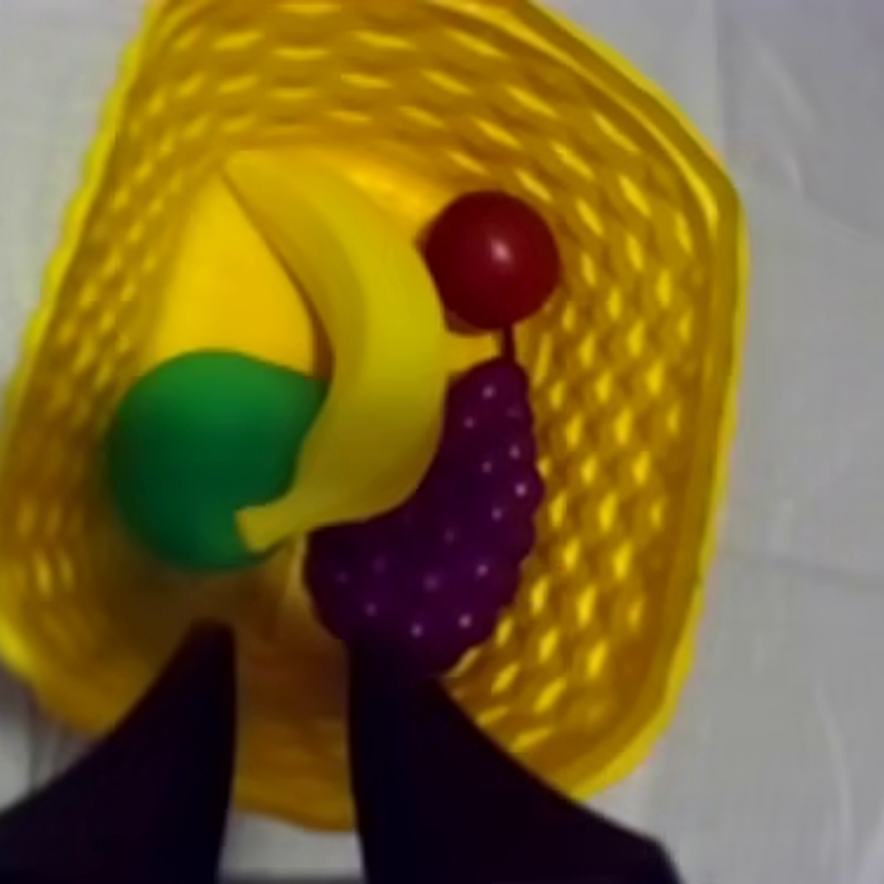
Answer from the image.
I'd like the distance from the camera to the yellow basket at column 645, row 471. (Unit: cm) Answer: 25.8 cm.
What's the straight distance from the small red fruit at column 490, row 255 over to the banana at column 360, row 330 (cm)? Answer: 5.8 cm.
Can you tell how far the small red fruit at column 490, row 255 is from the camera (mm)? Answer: 283 mm.
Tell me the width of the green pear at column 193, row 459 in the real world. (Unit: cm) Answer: 5.2 cm.
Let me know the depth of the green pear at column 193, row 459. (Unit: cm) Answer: 23.9 cm.
